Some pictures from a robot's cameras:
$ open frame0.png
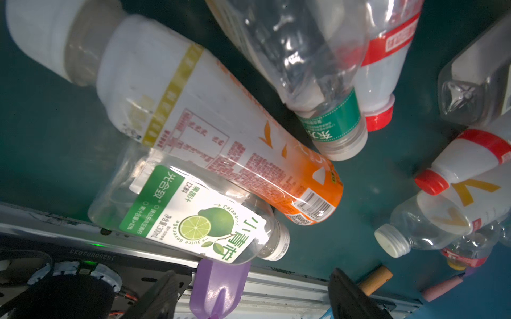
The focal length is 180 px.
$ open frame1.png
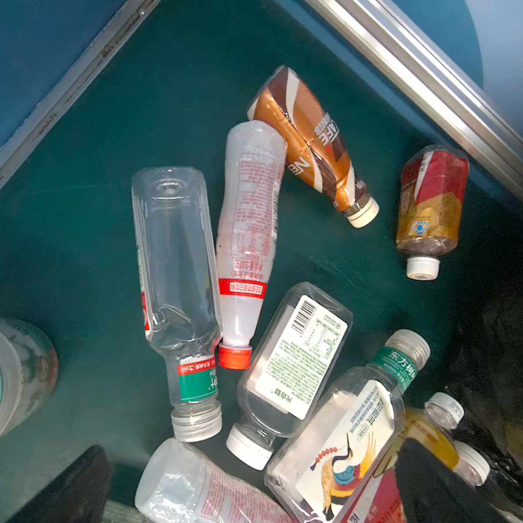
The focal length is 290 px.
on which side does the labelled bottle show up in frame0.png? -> left
